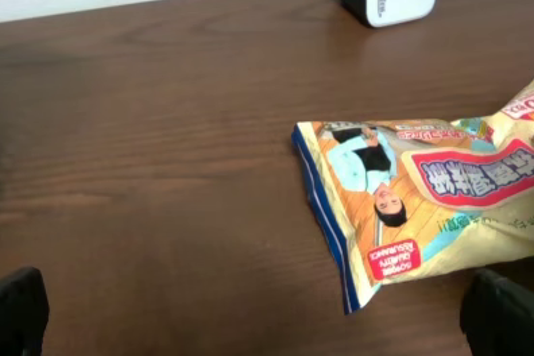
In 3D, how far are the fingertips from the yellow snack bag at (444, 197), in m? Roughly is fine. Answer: 0.20 m
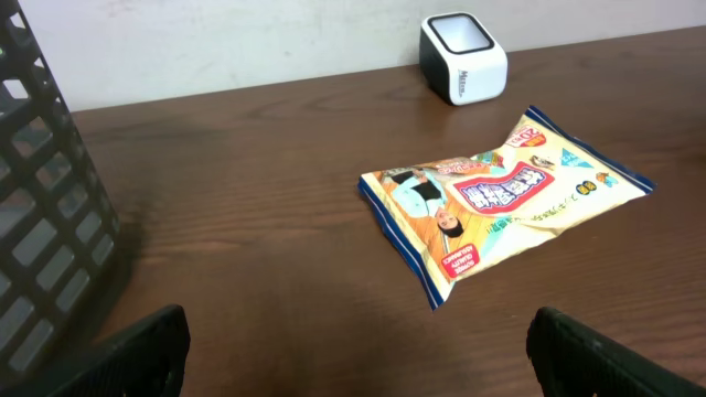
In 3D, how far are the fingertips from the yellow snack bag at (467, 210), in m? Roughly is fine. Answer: 0.22 m
